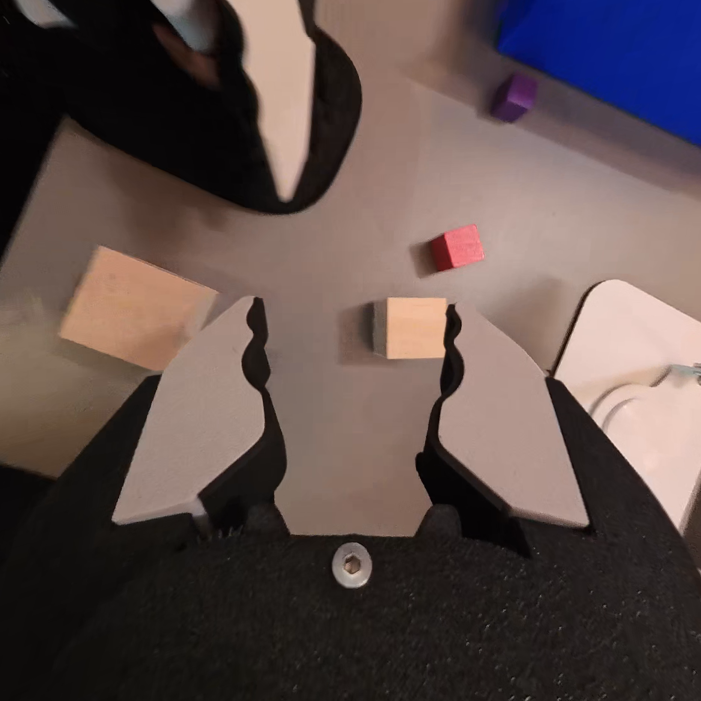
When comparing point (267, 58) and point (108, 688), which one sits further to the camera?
point (267, 58)

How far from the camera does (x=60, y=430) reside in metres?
0.226

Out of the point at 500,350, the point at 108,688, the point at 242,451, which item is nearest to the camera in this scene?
the point at 108,688

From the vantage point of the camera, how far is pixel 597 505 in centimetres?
6.3

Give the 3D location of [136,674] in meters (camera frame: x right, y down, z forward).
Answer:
(-0.025, 0.037, 0.043)

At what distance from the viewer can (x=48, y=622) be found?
5.0 cm

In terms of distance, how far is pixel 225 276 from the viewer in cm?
23.2

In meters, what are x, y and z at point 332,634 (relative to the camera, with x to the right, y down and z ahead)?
(-0.002, 0.035, 0.046)

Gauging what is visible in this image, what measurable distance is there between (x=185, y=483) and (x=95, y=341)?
0.152 metres

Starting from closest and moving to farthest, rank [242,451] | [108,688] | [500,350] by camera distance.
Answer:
[108,688] < [242,451] < [500,350]

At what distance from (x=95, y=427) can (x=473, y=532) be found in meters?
0.247

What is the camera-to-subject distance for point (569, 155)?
0.861 ft

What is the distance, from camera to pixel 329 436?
10.04 inches

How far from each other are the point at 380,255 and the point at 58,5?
19.4 centimetres

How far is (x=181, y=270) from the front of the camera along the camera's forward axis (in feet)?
0.745

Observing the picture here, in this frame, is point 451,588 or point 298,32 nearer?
point 451,588

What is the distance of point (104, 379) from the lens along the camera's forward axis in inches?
8.93

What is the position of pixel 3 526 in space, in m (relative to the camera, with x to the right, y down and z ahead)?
(-0.199, 0.099, 0.208)

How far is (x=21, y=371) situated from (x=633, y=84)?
462mm

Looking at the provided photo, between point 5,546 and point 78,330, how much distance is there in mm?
140

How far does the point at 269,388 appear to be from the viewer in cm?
24.5

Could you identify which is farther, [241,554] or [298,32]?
[298,32]

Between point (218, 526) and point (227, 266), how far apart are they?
196 millimetres
